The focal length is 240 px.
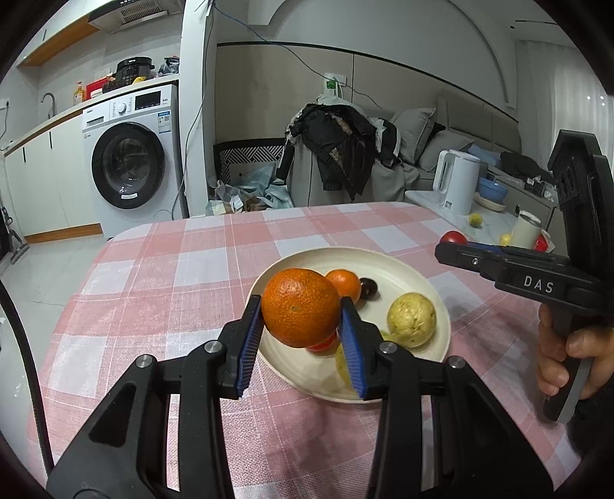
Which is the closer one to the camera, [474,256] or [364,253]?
[474,256]

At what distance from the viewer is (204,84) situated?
3.303ft

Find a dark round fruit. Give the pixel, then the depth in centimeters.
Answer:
(367, 287), 24.2 centimeters

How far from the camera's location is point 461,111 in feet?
5.721

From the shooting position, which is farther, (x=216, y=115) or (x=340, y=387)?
(x=216, y=115)

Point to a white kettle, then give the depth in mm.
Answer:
[457,186], 716 mm

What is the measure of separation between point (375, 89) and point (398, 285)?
6.457 ft

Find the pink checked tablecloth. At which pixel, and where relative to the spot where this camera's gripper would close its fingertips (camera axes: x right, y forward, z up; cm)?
[173, 276], offset (-16.8, 14.4, -1.3)

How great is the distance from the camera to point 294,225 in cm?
41.0

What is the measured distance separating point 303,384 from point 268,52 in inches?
75.75

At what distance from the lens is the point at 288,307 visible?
0.334 feet

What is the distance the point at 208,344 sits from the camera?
0.256 ft

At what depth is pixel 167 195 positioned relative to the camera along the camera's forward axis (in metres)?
1.134

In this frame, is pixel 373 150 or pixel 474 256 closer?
pixel 474 256

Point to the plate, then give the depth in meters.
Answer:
[399,269], 0.269 meters

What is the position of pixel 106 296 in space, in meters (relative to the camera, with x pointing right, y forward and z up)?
(-0.256, 0.224, -0.073)

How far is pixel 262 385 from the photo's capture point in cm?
16.4

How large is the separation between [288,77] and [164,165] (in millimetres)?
1109

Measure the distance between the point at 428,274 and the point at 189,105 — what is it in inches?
49.80

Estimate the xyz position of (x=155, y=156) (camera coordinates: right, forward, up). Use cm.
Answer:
(-74.7, 98.8, 43.3)

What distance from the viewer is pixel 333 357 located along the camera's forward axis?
0.187 m
